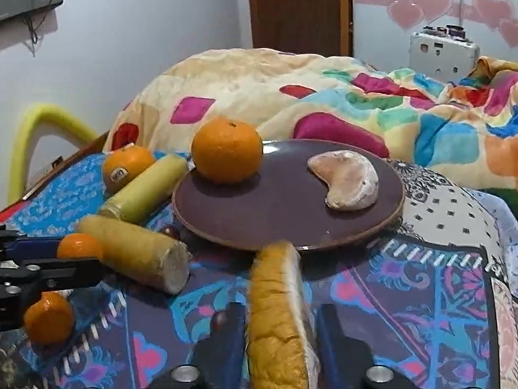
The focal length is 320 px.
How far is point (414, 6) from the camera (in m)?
1.440
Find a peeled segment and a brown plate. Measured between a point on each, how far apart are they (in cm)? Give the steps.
Peeled segment: pixel (345, 186), depth ~ 25.2 cm
Brown plate: pixel (288, 209), depth ~ 26.5 cm
Offset across the image ~ 5.0 cm
Depth offset = 26.5 - 25.2 = 1.3 cm
Straight-line distance = sqrt(offset across the image**2 + depth offset**2) = sqrt(5.0**2 + 1.3**2) = 5.2 cm
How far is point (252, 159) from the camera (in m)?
0.279
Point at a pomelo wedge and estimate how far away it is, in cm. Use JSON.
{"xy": [288, 359], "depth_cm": 8.4}
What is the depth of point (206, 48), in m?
2.053
